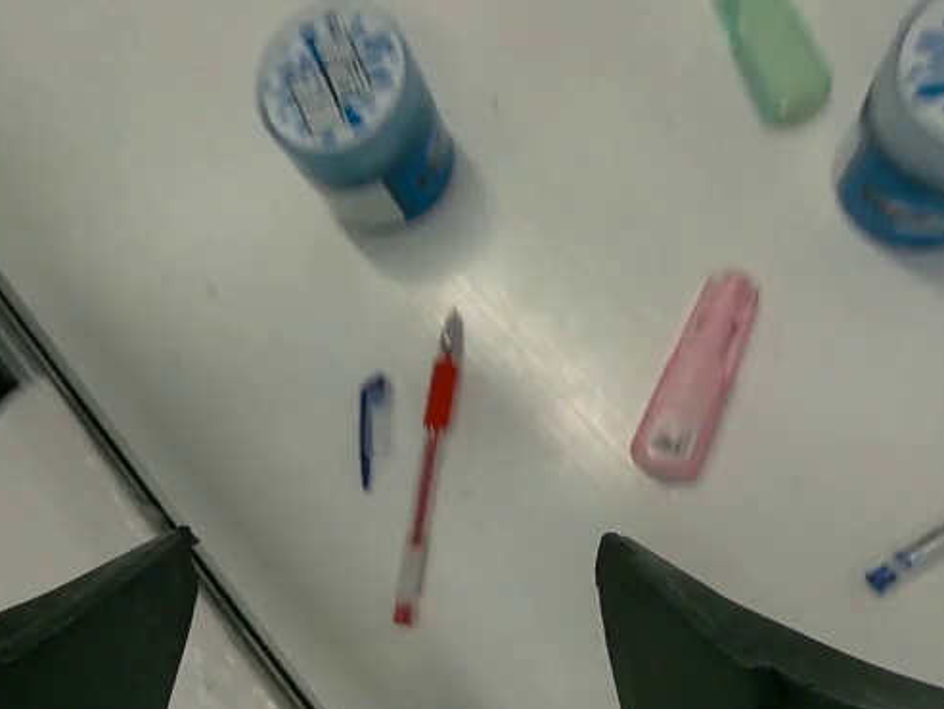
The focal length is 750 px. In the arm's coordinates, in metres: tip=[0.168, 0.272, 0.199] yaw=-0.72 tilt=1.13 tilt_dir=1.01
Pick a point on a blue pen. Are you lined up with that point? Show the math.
Blue pen: at (935, 545)
Where the gripper would land if lowered vertically: (536, 593)
Offset right in the image ≈ 0.144 m
Offset up in the image ≈ 0.016 m
Image right, in the arm's axes = (cos(yaw), sin(yaw)) = (cos(-0.72), sin(-0.72)) = (0.752, -0.659)
Image up, in the arm's axes = (-sin(yaw), cos(yaw)) = (0.659, 0.752)
Move = offset right · image right + offset up · image up = 0.144 · (0.752, -0.659) + 0.016 · (0.659, 0.752) = (0.119, -0.083) m
Goal = tip + move = (0.168, 0.272) + (0.119, -0.083) = (0.287, 0.189) m
Length of the move = √(0.119² + (-0.083)²) = 0.145 m
Lined up (within 0.02 m)? 0.145 ≥ 0.02, so no
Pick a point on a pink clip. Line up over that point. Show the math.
Pink clip: at (671, 441)
Where the gripper would land if lowered vertically: (536, 593)
Offset right in the image ≈ 0.055 m
Offset up in the image ≈ 0.057 m
Image right, in the arm's axes = (cos(yaw), sin(yaw)) = (cos(-0.72), sin(-0.72)) = (0.752, -0.659)
Image up, in the arm's axes = (-sin(yaw), cos(yaw)) = (0.659, 0.752)
Move = offset right · image right + offset up · image up = 0.055 · (0.752, -0.659) + 0.057 · (0.659, 0.752) = (0.079, 0.007) m
Goal = tip + move = (0.168, 0.272) + (0.079, 0.007) = (0.247, 0.279) m
Length of the move = √(0.079² + 0.007²) = 0.079 m
Lined up already (within 0.02 m)? 0.079 ≥ 0.02, so no
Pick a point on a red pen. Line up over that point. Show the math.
Red pen: at (447, 372)
Where the gripper would land if lowered vertically: (536, 593)
Offset right in the image ≈ -0.034 m
Offset up in the image ≈ 0.094 m
Image right, in the arm's axes = (cos(yaw), sin(yaw)) = (cos(-0.72), sin(-0.72)) = (0.752, -0.659)
Image up, in the arm's axes = (-sin(yaw), cos(yaw)) = (0.659, 0.752)
Move = offset right · image right + offset up · image up = -0.034 · (0.752, -0.659) + 0.094 · (0.659, 0.752) = (0.036, 0.093) m
Goal = tip + move = (0.168, 0.272) + (0.036, 0.093) = (0.204, 0.365) m
Length of the move = √(0.036² + 0.093²) = 0.100 m
Lined up already (within 0.02 m)? 0.100 ≥ 0.02, so no
